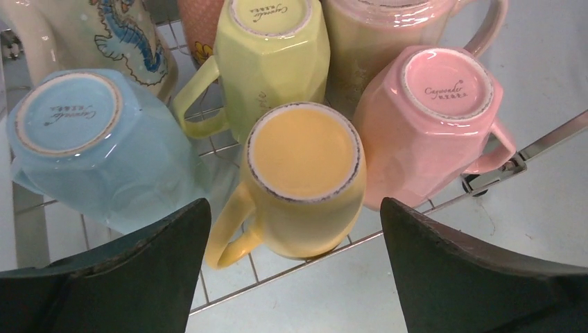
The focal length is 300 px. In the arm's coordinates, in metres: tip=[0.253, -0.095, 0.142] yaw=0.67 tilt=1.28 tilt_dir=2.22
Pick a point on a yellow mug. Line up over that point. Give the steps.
Yellow mug: at (301, 187)
Spot straight below the gripper: (292, 203)
Gap right in the image ≈ 0.002 m
Gap up in the image ≈ 0.003 m
Image right, in the arm's axes = (cos(yaw), sin(yaw)) = (cos(0.67), sin(0.67)) = (0.784, 0.621)
Image up, in the arm's axes = (-sin(yaw), cos(yaw)) = (-0.621, 0.784)
Move = gap right * image right + gap up * image up = 0.002 * (0.784, 0.621) + 0.003 * (-0.621, 0.784) = (0.000, 0.004) m
Goal = tip + move = (0.253, -0.095) + (0.000, 0.004) = (0.253, -0.091) m
Length of the move = sqrt(0.000^2 + 0.004^2) = 0.004 m
Lined up already (within 0.02 m)? 0.004 < 0.02, so yes
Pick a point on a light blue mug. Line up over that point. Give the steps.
Light blue mug: at (105, 152)
Spot straight below the gripper: (292, 203)
Gap right in the image ≈ -0.087 m
Gap up in the image ≈ 0.018 m
Image right, in the arm's axes = (cos(yaw), sin(yaw)) = (cos(0.67), sin(0.67)) = (0.784, 0.621)
Image up, in the arm's axes = (-sin(yaw), cos(yaw)) = (-0.621, 0.784)
Move = gap right * image right + gap up * image up = -0.087 * (0.784, 0.621) + 0.018 * (-0.621, 0.784) = (-0.079, -0.040) m
Goal = tip + move = (0.253, -0.095) + (-0.079, -0.040) = (0.174, -0.135) m
Length of the move = sqrt((-0.079)^2 + (-0.040)^2) = 0.089 m
Lined up already (within 0.02 m)? 0.089 >= 0.02, so no
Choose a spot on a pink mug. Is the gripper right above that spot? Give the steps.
Pink mug: at (425, 121)
Spot straight below the gripper: (292, 203)
Gap right in the image ≈ 0.064 m
Gap up in the image ≈ 0.035 m
Image right, in the arm's axes = (cos(yaw), sin(yaw)) = (cos(0.67), sin(0.67)) = (0.784, 0.621)
Image up, in the arm's axes = (-sin(yaw), cos(yaw)) = (-0.621, 0.784)
Move = gap right * image right + gap up * image up = 0.064 * (0.784, 0.621) + 0.035 * (-0.621, 0.784) = (0.028, 0.067) m
Goal = tip + move = (0.253, -0.095) + (0.028, 0.067) = (0.281, -0.028) m
Length of the move = sqrt(0.028^2 + 0.067^2) = 0.073 m
Lined up (within 0.02 m)? 0.073 >= 0.02, so no
